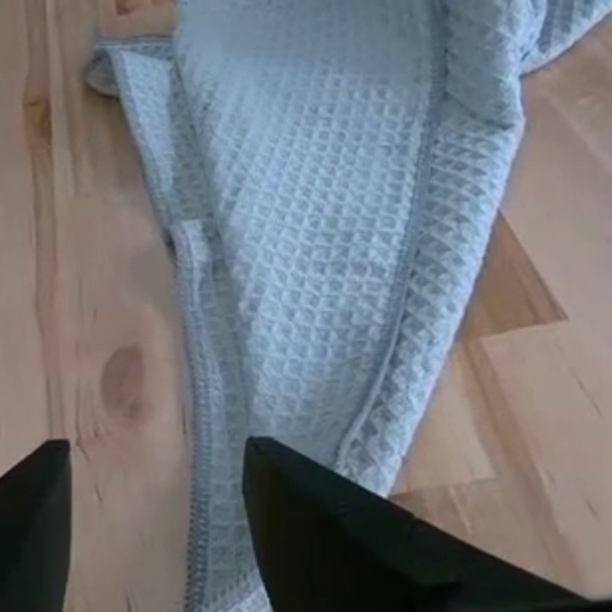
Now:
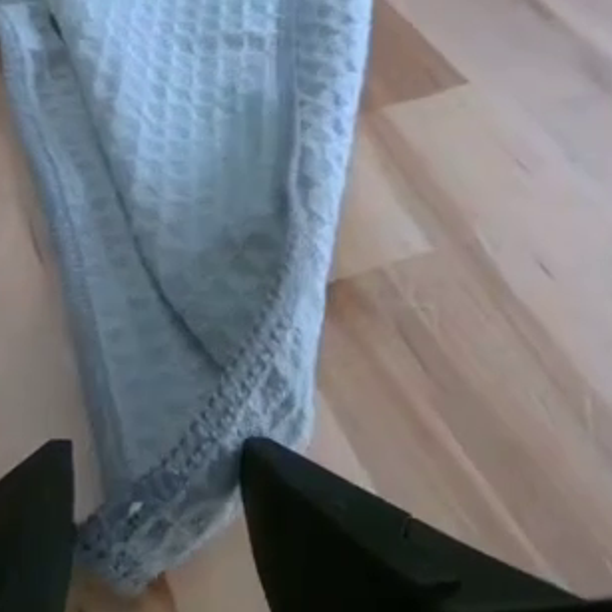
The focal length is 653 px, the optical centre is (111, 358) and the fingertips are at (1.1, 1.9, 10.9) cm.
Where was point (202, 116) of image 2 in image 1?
[320, 338]
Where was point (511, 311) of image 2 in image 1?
[549, 542]
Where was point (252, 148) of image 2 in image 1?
[354, 376]
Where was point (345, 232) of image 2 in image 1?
[423, 450]
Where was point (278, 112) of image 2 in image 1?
[381, 347]
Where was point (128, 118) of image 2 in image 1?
[260, 337]
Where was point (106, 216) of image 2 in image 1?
[234, 411]
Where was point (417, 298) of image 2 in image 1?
[470, 518]
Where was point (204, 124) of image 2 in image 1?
[320, 345]
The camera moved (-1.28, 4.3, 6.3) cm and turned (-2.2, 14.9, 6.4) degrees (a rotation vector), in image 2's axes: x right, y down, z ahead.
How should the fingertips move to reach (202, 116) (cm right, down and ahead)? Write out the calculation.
In image 1: (320, 338)
Lens distortion: small
With the camera's turn undone = (320, 338) rotated by (2.2, -14.9, -6.4) degrees = (139, 301)
Parallax in y = 301 − 116 = 185 px
Pixels from centre = 301 − 358 = -57 px
Depth = (focal length × move down − pixels from centre × move ahead) / parallax = (653 × 4.3 − (-57) × 6.3) / 185 = (2807.9 − (-359.1)) / 185 = 3167 / 185 = 17.1 cm
Right of the camera = (x − centre x) × depth / focal length = (202 − 111) × 17.1 / 653 = 2.4 cm
Down from the camera = (y − centre y) × depth / focal length = (116 − 358) × 17.1 / 653 = -6.3 cm
Offset = (right, down, depth) − fingertips = (2.4, -6.3, 17.1) − (1.1, 1.9, 10.9) = (1.3, -8.2, 6.2) cm
Between the fingers? no
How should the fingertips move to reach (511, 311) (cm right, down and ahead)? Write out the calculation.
In image 1: (549, 542)
Lens distortion: small
With the camera's turn undone = (549, 542) rotated by (2.2, -14.9, -6.4) degrees = (346, 460)
Parallax in x = 346 − 511 = -165 px
Pixels from centre = 346 − 111 = 235 px
Depth = (focal length × move right − pixels from centre × move ahead) / parallax = (653 × (-1.28) − 235 × 6.3) / (-165) = (-835.84 − 1480.5) / (-165) = -2316.34 / (-165) = 14.0 cm
Right of the camera = (x − centre x) × depth / focal length = (511 − 111) × 14.0 / 653 = 8.6 cm
Down from the camera = (y − centre y) × depth / focal length = (311 − 358) × 14.0 / 653 = -1.0 cm
Offset = (right, down, depth) − fingertips = (8.6, -1.0, 14.0) − (1.1, 1.9, 10.9) = (7.5, -2.9, 3.1) cm
Between the fingers? no
